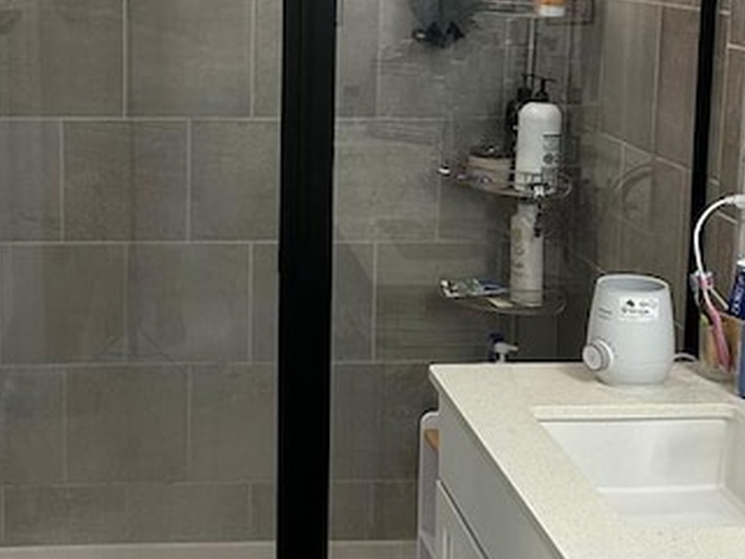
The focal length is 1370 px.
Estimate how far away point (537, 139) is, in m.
2.59
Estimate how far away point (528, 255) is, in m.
2.63
